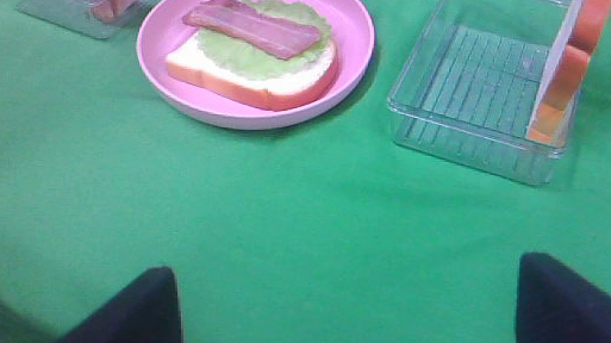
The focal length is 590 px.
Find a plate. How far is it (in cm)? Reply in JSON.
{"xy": [163, 31], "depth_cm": 54.0}
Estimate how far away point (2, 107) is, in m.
0.500
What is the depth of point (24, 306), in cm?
38.8
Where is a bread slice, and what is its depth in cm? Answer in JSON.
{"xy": [213, 61], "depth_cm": 50.1}
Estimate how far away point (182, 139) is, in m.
0.478
